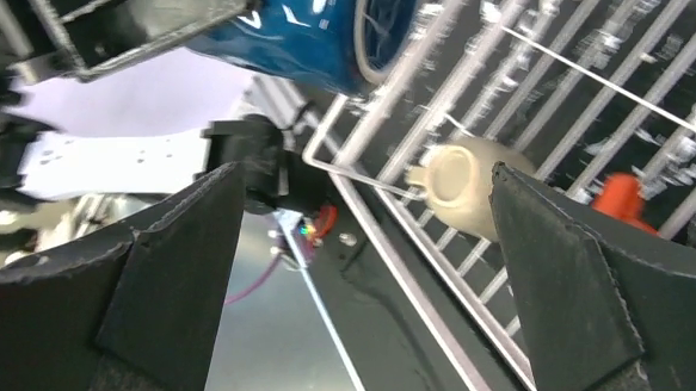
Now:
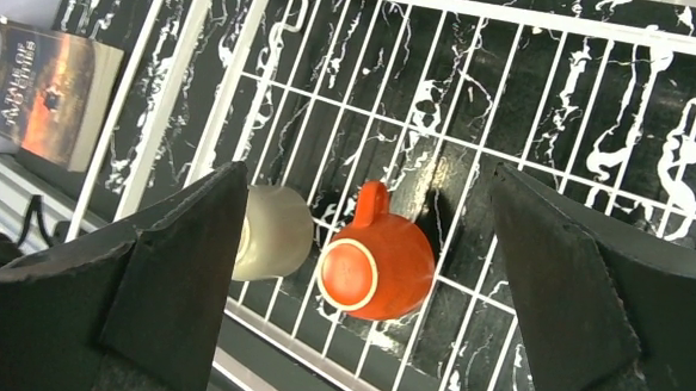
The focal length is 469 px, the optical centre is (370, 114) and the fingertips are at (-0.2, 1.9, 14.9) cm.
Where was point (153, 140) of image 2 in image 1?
[402, 76]
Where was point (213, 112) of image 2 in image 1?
[459, 64]
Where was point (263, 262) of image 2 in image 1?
[476, 217]
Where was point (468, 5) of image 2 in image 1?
out of view
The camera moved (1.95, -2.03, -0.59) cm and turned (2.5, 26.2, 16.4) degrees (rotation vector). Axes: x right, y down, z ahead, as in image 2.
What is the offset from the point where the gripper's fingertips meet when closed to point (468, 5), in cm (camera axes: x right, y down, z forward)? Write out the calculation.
Same point in image 1: out of view, so can't triangulate
Estimated depth ≈ 30.5 cm
Right of the camera = (x - centre x) × depth / focal length = (468 - 370) × 30.5 / 469 = 6.4 cm
Down from the camera = (y - centre y) × depth / focal length = (5 - 114) × 30.5 / 469 = -7.1 cm
Offset = (right, down, depth) - fingertips = (6.4, -7.1, 30.5) - (-0.2, 1.9, 14.9) = (6.6, -9.0, 15.6) cm
Would closing now pinch that exact spot? no
